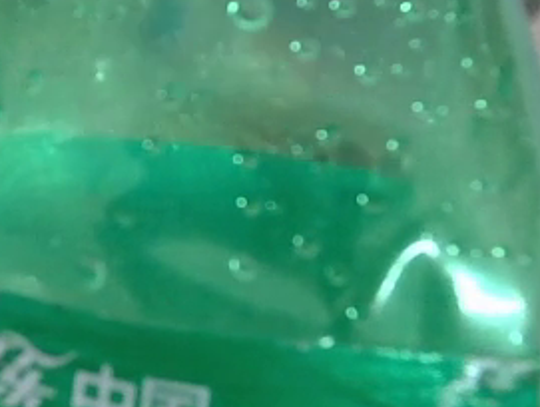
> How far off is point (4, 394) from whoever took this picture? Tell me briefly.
About 4.8 cm from the camera.
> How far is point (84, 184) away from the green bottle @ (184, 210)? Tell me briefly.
It comes to 0.7 cm.
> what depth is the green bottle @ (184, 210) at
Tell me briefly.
Somewhere near 5.4 cm.
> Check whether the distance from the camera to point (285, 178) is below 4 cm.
No.
